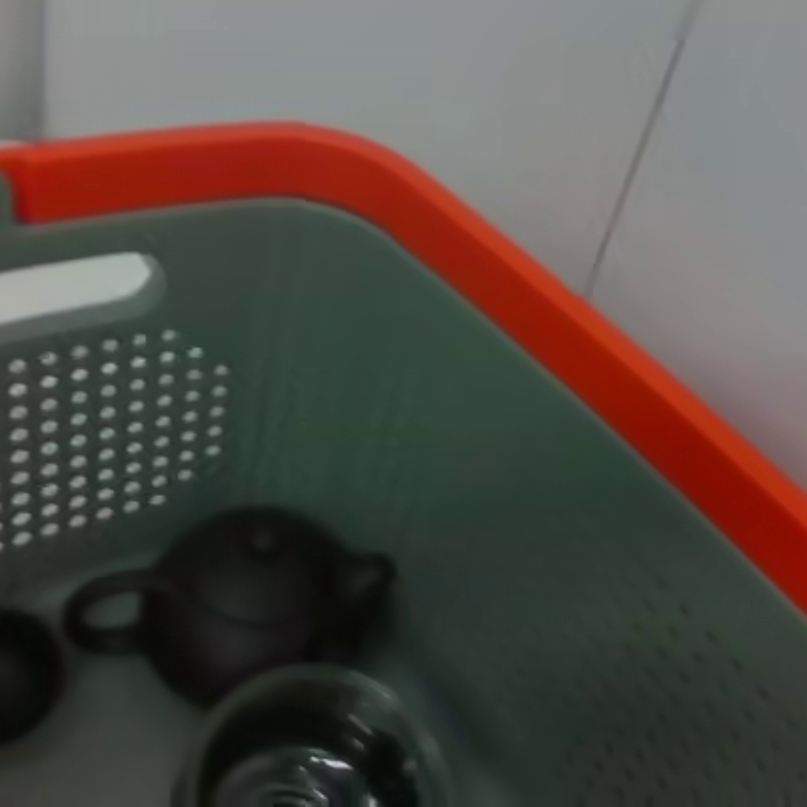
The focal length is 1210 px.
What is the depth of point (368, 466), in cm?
42.3
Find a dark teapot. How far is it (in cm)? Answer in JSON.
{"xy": [258, 592], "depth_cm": 42.4}
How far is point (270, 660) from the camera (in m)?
0.418
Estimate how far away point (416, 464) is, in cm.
41.2
